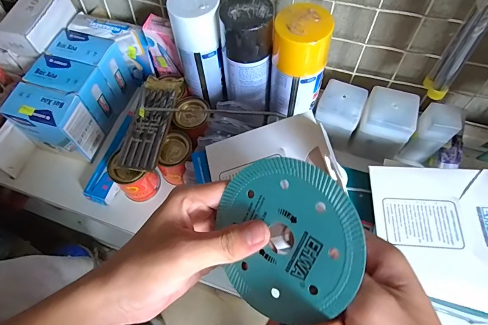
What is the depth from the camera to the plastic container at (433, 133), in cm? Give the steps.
Opposite edges: (451, 104), (415, 164)
Actual size across the view: about 9.3 cm
Size in the image = sqrt((451 - 415)^2 + (164 - 104)^2) = 70 px
Focal length: about 340 px
Depth = focal length * actual size / size in the image = 340 * 9.3 / 70 = 45.2 cm
